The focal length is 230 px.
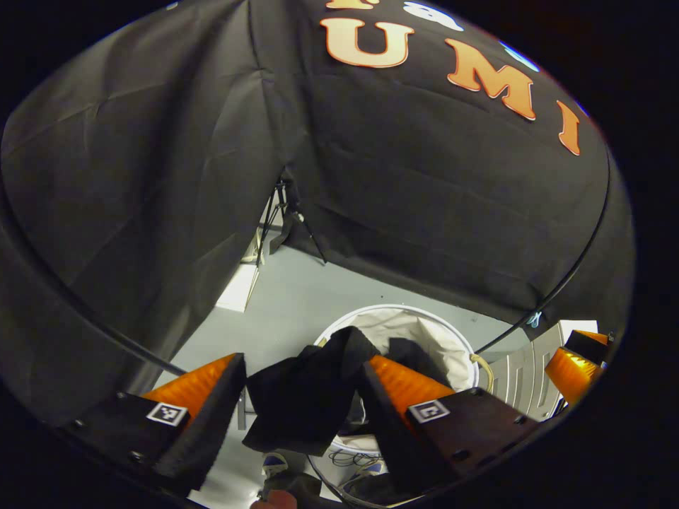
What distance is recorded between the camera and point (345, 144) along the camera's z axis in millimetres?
759

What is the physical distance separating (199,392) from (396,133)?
858mm

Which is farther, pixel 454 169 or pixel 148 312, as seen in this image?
pixel 454 169

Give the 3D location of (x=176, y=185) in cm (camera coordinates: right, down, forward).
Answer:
(-46.4, -23.7, 50.5)

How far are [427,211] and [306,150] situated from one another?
22.05 inches

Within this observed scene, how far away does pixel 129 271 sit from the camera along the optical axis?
0.419 m

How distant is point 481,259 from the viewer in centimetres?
90.3

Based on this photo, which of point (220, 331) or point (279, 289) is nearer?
point (220, 331)

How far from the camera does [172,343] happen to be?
0.648m

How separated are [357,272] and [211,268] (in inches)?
28.18

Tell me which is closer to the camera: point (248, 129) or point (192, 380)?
point (192, 380)

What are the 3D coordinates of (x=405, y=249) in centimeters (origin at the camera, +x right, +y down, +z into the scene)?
(31.2, -2.8, 103.0)

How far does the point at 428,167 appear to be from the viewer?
724 millimetres

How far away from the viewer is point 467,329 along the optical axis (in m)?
0.948

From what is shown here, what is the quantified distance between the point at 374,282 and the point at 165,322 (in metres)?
0.986

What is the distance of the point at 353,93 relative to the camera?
593 mm

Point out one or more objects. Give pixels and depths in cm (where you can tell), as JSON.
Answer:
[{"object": "round white laundry hamper", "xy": [397, 309]}, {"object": "black garment", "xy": [297, 406]}, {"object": "tripod", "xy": [290, 212], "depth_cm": 101.2}, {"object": "white panelled cabinet", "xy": [520, 364]}]

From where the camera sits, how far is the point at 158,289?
0.543 m
